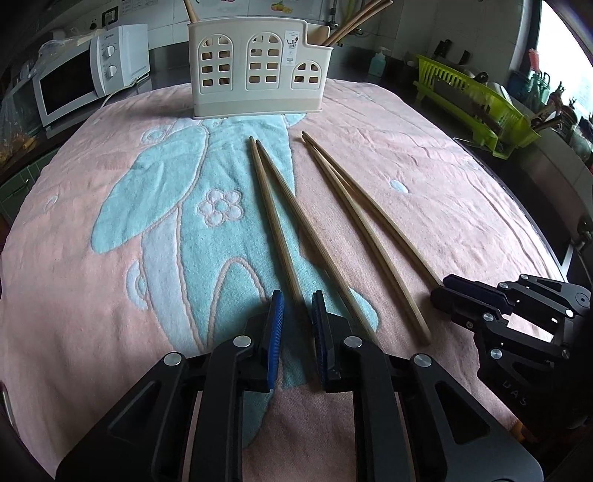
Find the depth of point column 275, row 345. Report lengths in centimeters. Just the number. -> 8.1
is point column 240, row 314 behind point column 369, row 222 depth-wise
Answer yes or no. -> No.
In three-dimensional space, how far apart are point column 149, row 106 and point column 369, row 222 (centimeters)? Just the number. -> 42.5
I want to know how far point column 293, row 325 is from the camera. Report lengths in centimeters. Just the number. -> 12.1
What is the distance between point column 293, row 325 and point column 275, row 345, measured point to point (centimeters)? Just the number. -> 4.2
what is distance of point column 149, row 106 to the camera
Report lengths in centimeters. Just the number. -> 30.2
